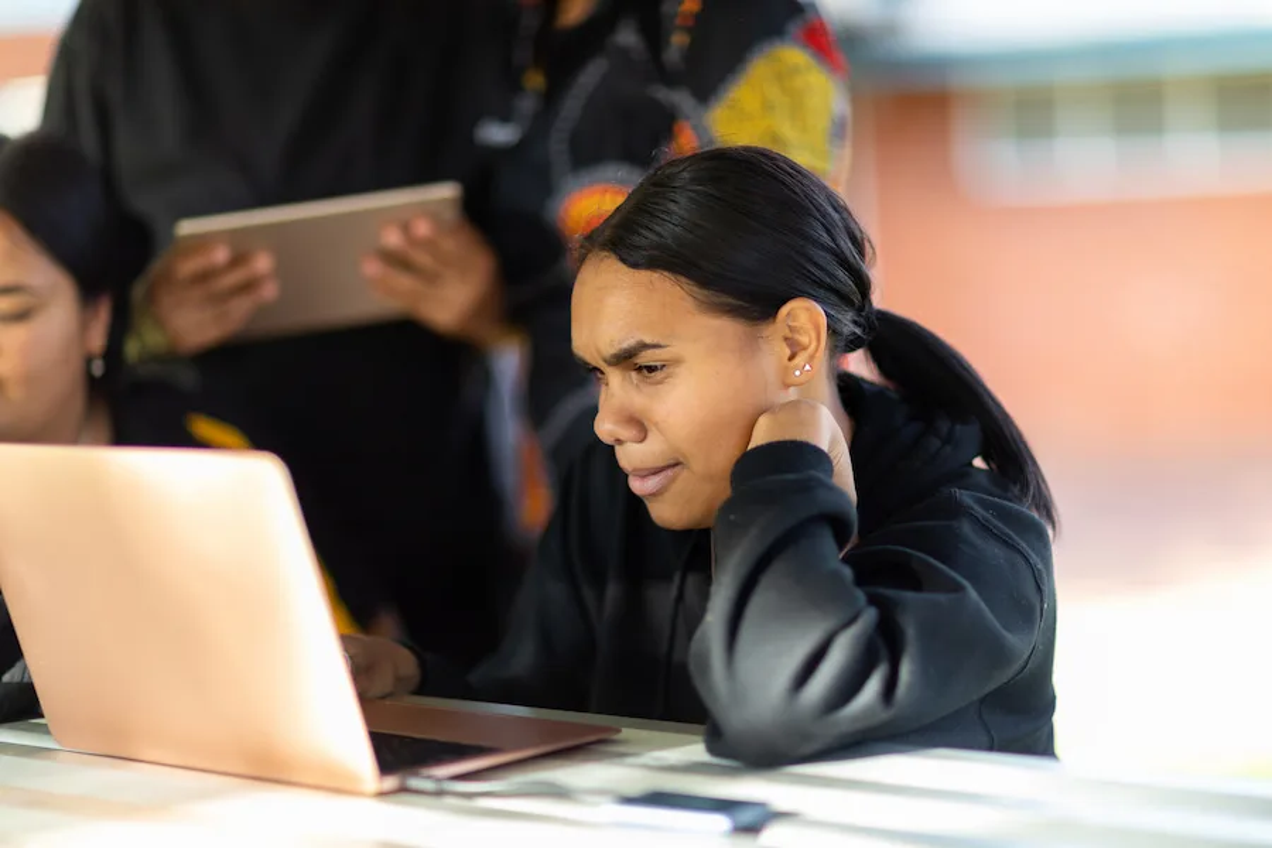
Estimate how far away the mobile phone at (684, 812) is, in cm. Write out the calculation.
Edges: (610, 803), (770, 820)
True size across the view ≈ 8.4 cm
Size in pixels = sqrt((770 - 610)^2 + (820 - 803)^2) = 161 px
Focal length ≈ 5210 px
Distance = focal length * true size / size in pixels = 5210 * 8.4 / 161 = 271.8 cm
